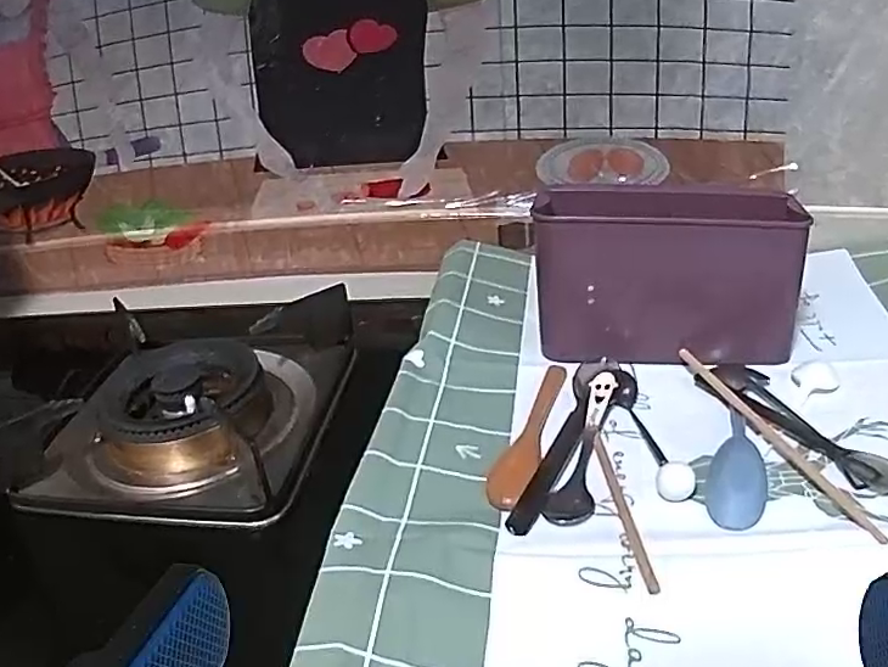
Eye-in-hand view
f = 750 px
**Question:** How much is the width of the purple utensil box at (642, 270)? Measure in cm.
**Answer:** Roughly 18.2 cm.

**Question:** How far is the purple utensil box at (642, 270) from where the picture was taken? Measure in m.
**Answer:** The camera is 0.497 m from the purple utensil box at (642, 270).

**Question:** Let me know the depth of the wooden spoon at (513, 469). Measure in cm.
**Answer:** It's roughly 42.2 cm from the lens.

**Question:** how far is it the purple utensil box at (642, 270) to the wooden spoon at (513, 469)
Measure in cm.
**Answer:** About 16.4 cm, straight-line.

